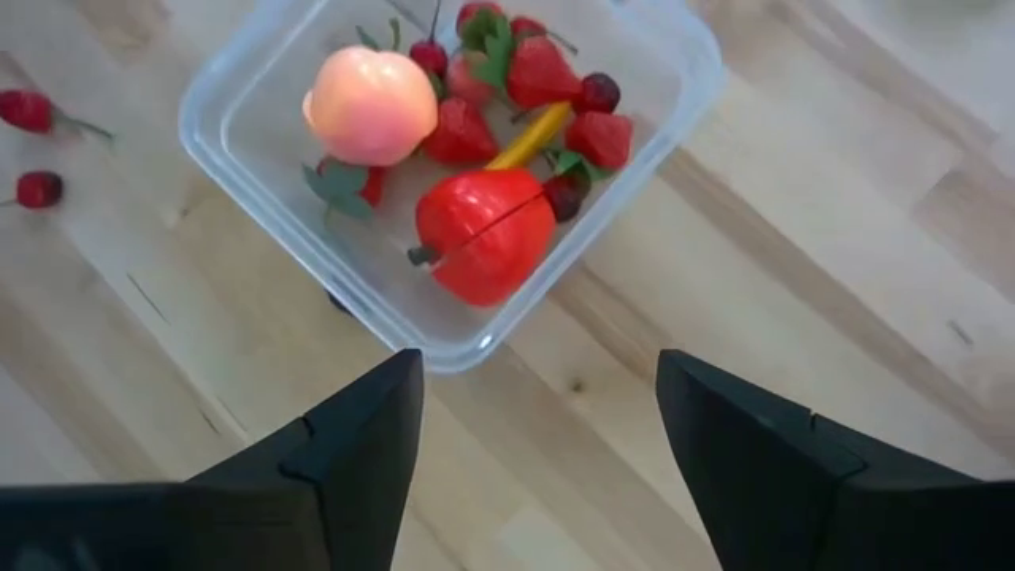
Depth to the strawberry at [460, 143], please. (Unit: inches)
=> It's about 10 inches away.
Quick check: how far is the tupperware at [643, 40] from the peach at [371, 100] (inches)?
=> Close to 6 inches.
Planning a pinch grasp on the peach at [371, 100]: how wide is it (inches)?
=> I'd estimate 2 inches.
